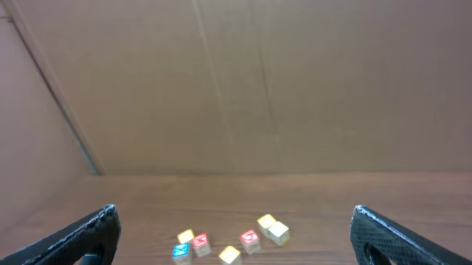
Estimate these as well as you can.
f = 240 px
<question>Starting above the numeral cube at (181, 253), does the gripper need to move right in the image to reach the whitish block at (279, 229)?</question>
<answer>yes</answer>
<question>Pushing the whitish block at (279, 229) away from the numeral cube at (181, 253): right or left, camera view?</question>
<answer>right</answer>
